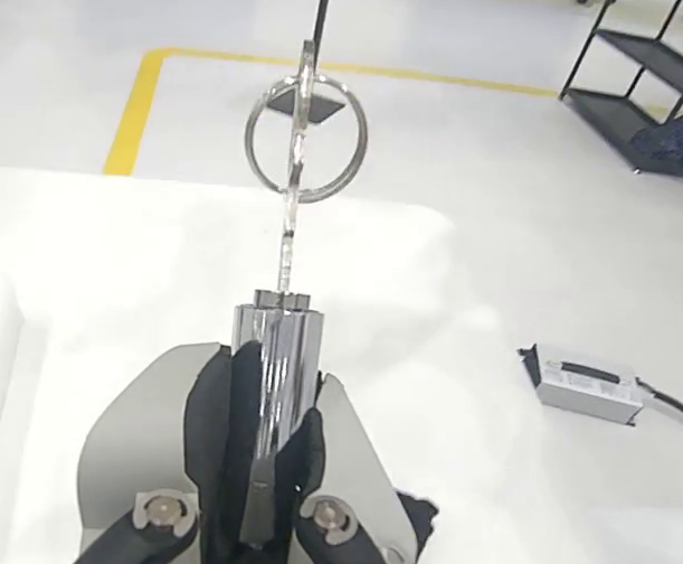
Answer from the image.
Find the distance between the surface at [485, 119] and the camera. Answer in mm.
2839 mm
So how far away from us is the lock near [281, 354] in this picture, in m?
0.109 m
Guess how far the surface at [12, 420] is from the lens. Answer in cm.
32.4 cm
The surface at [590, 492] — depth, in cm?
121.4 cm
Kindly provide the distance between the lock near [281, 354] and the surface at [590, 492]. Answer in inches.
51.7 in
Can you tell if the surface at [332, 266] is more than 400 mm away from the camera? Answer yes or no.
yes
